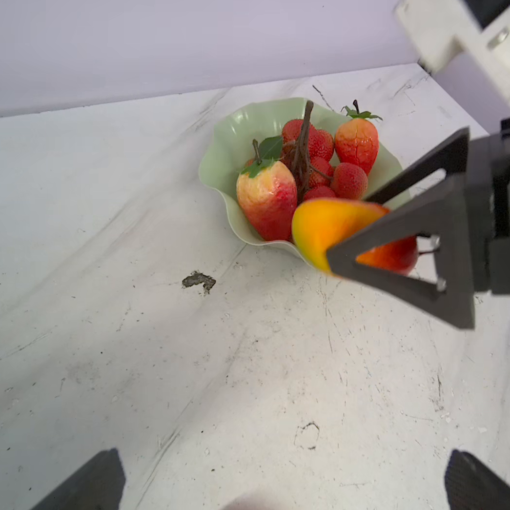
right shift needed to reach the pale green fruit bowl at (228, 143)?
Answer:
nope
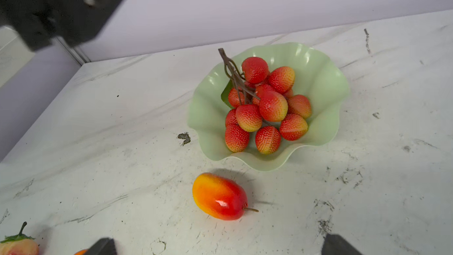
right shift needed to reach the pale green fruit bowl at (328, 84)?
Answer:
yep
